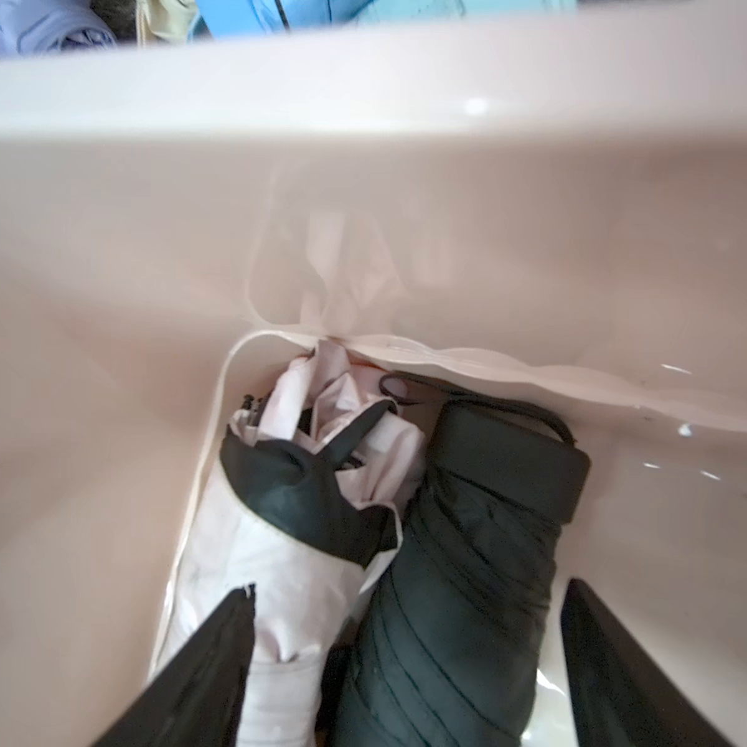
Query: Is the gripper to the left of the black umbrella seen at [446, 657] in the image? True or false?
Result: true
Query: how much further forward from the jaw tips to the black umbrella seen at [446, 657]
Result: approximately 1.7 centimetres
